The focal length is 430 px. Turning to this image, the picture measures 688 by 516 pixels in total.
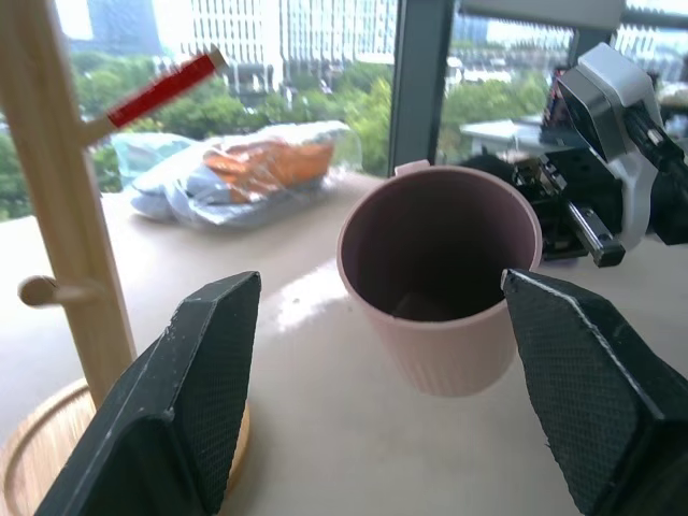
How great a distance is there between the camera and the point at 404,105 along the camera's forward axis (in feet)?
2.746

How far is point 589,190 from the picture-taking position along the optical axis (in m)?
0.217

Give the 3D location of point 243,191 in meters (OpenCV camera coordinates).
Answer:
(-0.118, -0.080, 0.498)

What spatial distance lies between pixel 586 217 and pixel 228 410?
0.677ft

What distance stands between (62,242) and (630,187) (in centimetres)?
26.2

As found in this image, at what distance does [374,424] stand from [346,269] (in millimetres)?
122

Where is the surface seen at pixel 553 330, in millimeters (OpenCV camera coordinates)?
(40, 13, 80)

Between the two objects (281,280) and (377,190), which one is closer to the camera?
(377,190)

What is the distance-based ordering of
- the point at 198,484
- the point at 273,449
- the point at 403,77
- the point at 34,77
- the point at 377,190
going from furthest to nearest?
the point at 403,77 → the point at 273,449 → the point at 377,190 → the point at 34,77 → the point at 198,484

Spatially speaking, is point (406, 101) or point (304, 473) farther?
point (406, 101)

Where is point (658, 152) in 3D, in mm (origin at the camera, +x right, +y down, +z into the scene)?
(142, -49, 189)

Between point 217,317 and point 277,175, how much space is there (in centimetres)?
48.1

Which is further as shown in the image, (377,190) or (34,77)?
(377,190)

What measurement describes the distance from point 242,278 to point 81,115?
10.8 centimetres

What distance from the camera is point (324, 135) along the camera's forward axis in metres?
0.607

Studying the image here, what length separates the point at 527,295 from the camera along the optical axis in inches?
3.63

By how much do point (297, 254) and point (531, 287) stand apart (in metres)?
0.375

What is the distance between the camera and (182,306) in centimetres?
7.5

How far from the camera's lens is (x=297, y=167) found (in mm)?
564

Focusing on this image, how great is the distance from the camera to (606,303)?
0.072 metres

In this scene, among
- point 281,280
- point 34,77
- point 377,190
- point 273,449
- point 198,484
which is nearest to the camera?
point 198,484

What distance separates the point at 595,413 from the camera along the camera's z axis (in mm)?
66

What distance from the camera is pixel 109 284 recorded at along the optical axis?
17.5 cm
